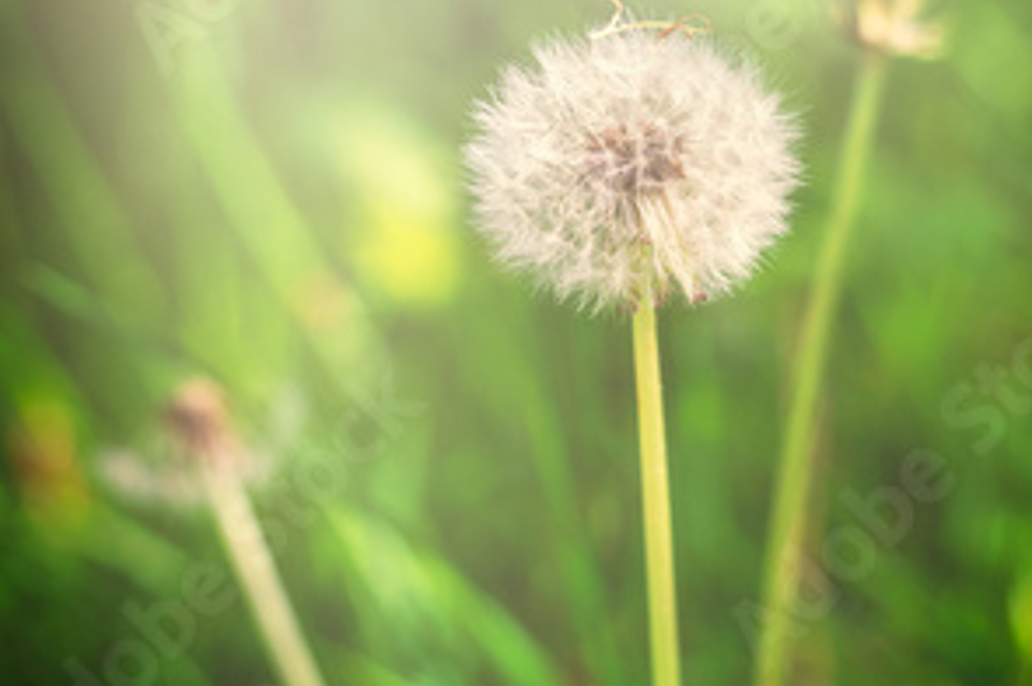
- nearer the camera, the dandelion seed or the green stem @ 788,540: the dandelion seed
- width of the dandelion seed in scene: 0.042 metres
